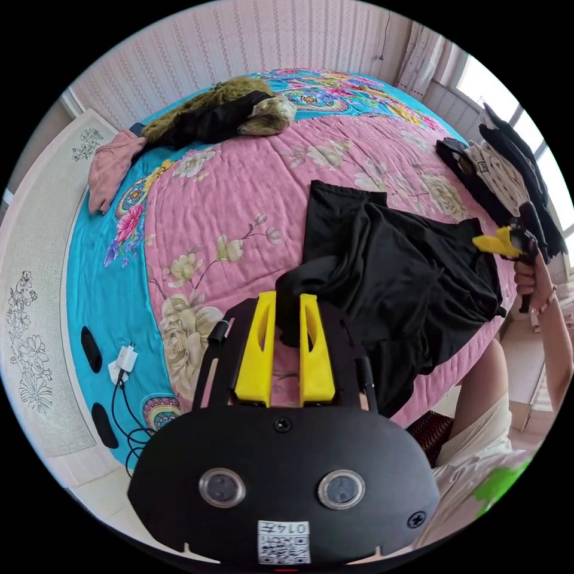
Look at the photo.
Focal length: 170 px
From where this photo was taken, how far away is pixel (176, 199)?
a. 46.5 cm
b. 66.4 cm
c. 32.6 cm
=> c.
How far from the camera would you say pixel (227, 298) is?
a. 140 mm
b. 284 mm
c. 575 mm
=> b.
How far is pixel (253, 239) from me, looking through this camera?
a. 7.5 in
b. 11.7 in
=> b.
